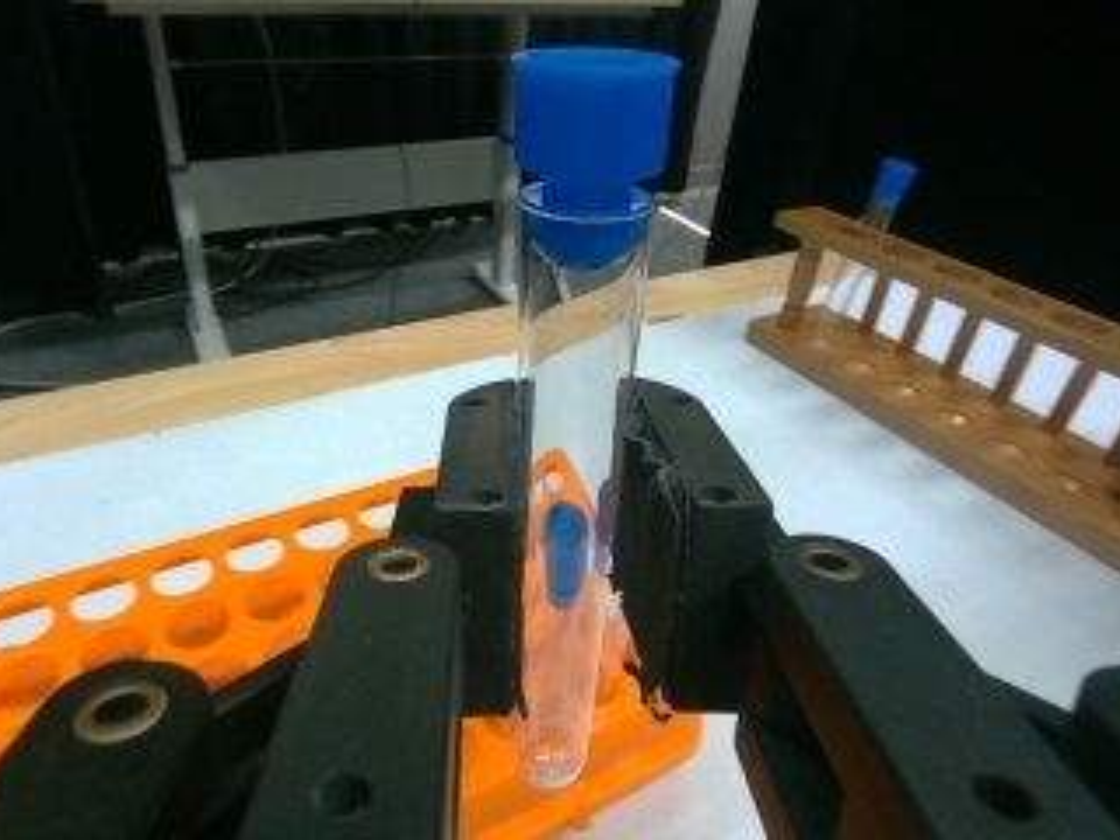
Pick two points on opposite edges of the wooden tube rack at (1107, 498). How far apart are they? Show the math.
Physical size ~ 9.1 cm
Opposite edges: (959, 470), (1030, 291)
Size in the image = sqrt((1030 - 959)**2 + (470 - 291)**2) = 193 px
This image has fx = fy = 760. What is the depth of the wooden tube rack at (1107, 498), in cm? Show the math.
Depth = focal length * physical size / size in the image = 760 * 9.1 / 193 = 35.8 cm
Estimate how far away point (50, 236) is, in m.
1.471
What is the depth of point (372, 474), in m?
0.356
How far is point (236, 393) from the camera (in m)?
0.444
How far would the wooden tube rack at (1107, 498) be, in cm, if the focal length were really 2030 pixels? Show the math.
Depth = focal length * physical size / size in the image = 2030 * 9.1 / 193 = 95.7 cm
